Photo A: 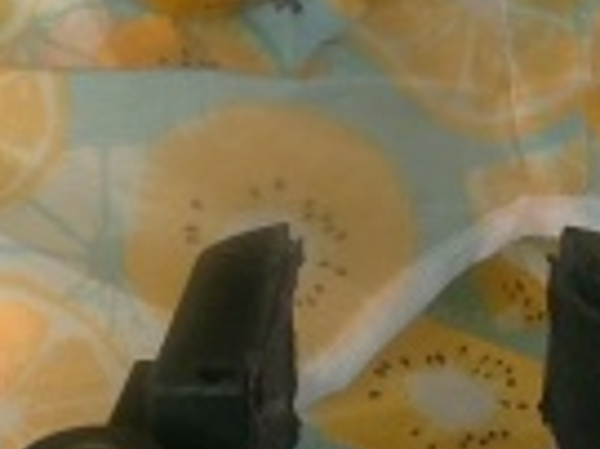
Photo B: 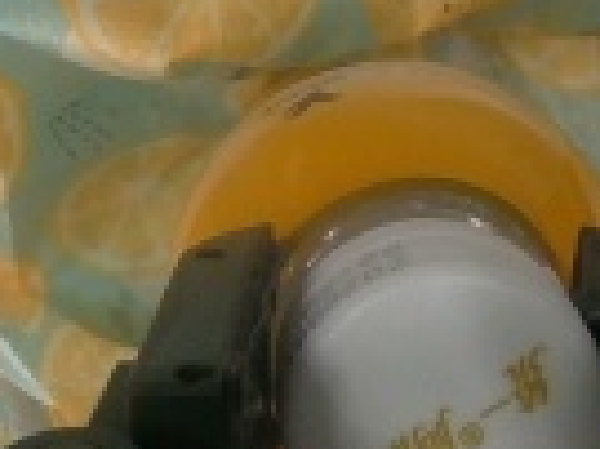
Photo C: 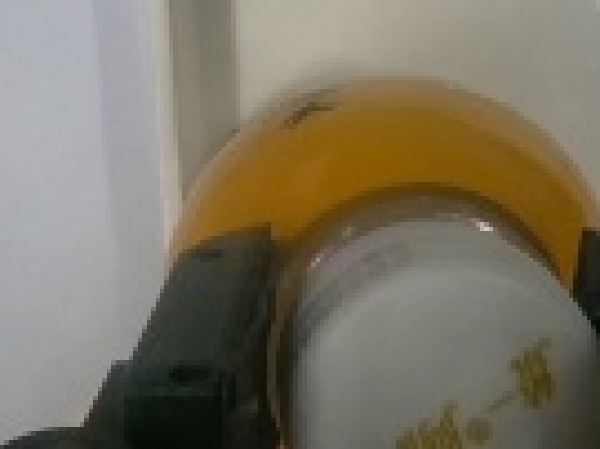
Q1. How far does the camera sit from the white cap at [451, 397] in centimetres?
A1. 8.8

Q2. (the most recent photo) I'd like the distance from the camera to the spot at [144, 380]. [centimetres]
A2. 7.9

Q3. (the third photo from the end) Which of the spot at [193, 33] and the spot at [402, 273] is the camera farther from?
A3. spot at [193, 33]

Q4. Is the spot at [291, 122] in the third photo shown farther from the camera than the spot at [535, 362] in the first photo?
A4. no

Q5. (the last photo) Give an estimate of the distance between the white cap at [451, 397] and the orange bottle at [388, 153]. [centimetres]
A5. 4.5

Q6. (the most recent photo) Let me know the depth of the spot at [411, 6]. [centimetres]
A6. 23.7

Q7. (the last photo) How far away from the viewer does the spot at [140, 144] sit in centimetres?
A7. 24.5

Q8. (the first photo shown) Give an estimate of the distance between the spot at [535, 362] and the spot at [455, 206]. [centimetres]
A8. 3.7

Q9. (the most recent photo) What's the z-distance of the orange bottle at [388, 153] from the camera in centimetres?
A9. 12.5

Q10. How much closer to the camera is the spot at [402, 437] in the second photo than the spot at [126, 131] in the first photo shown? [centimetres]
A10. 7.6

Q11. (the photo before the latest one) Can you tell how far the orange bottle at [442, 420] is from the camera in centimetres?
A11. 8.8

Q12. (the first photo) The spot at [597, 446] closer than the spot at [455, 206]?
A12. yes

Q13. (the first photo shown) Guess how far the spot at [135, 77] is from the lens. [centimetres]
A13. 16.3

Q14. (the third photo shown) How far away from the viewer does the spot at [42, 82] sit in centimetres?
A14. 24.1

